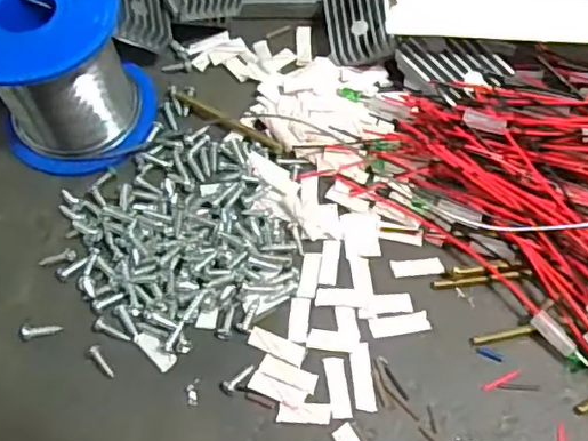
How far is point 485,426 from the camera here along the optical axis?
23.5 centimetres

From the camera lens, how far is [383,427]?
23.7cm

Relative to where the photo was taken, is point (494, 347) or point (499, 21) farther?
point (499, 21)

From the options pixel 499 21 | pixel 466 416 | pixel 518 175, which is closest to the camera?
pixel 466 416

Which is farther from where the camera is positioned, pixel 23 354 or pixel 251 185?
pixel 251 185

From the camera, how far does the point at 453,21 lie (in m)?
0.286

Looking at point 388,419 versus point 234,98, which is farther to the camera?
point 234,98

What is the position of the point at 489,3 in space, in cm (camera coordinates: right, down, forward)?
(8.6, -9.6, 28.8)

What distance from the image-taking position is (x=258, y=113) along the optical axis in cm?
29.9

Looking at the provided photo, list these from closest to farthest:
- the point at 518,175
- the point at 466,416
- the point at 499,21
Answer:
the point at 466,416 < the point at 518,175 < the point at 499,21

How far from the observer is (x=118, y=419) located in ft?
0.801

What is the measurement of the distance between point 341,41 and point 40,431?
0.670 feet

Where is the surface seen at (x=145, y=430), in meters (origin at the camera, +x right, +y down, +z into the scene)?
(-0.053, 0.075, 0.243)

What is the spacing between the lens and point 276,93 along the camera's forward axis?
0.304 metres

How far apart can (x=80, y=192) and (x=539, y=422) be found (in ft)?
0.669

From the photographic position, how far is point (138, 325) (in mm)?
255

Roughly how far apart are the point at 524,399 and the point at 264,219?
12.2 cm

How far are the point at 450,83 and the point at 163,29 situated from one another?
0.135 m

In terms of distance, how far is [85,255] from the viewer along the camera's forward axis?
27.3 centimetres

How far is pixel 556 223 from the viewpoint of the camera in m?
0.253

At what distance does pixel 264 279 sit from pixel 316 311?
0.024 m

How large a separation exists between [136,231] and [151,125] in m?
0.056

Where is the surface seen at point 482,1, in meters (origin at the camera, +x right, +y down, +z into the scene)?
(0.083, -0.096, 0.288)
